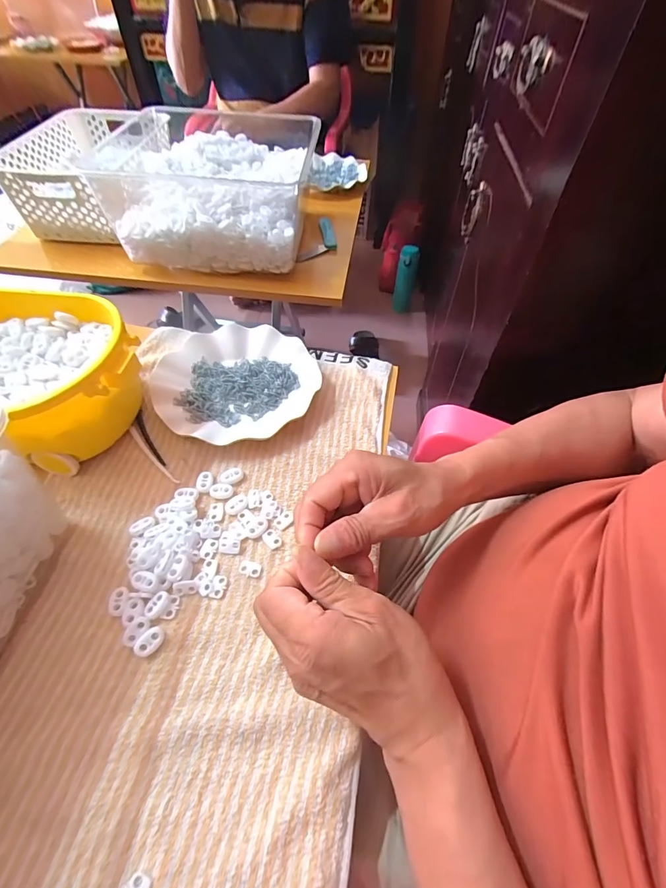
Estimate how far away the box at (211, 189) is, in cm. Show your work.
Edges: (74, 163), (311, 161)
Actual span ≈ 41.0 cm
Span in the image = sqrt((311 - 74)^2 + (163 - 161)^2) = 237 px
Focal length ≈ 390 px
Distance = focal length * actual span / span in the image = 390 * 41.0 / 237 = 67.5 cm
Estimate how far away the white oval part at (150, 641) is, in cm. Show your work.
Edges: (135, 654), (163, 630)
Actual span ≈ 2.8 cm
Span in the image = sqrt((163 - 135)^2 + (654 - 630)^2) = 37 px
Distance = focal length * actual span / span in the image = 390 * 2.8 / 37 = 29.5 cm
